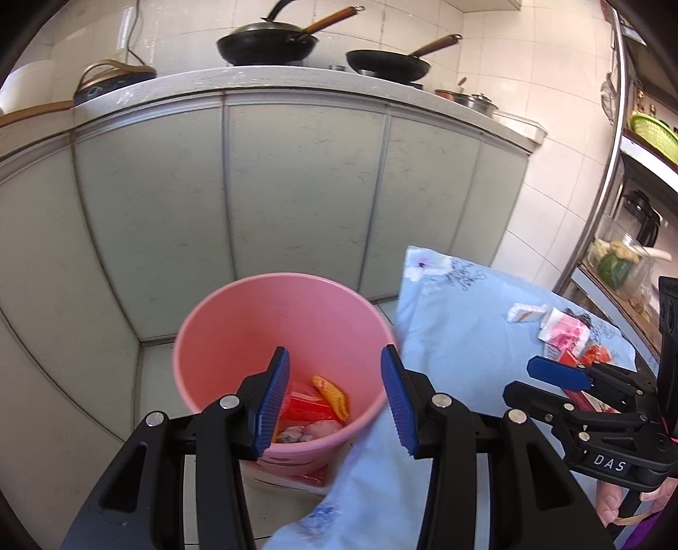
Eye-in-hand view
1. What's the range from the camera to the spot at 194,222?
Close to 54.8 centimeters.
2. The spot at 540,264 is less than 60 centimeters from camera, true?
No
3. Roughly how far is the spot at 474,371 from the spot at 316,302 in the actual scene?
Around 21.6 centimeters, point to point.
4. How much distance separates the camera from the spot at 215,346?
28.9 centimeters.
